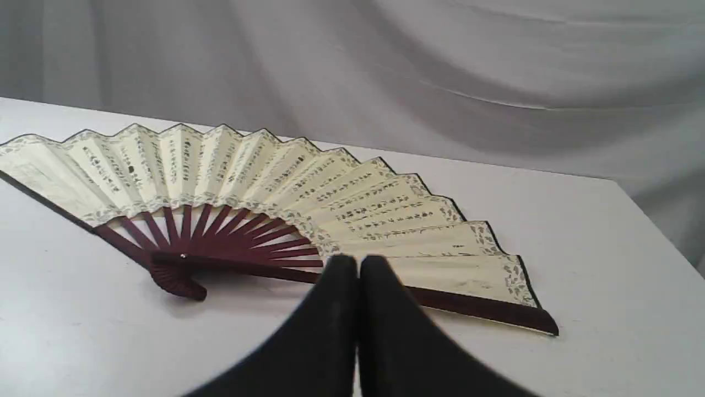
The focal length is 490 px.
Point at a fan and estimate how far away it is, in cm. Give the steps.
Pixel: (248, 203)
Opposite edges: (30, 194), (495, 240)
Size in pixels = sqrt((495 - 30)^2 + (240 - 194)^2) = 467 px
True size: about 46.3 cm
Distance = focal length * true size / size in pixels = 490 * 46.3 / 467 = 48.6 cm
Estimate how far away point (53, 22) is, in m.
1.326
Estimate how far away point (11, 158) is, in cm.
54.3
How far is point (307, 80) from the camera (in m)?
1.397
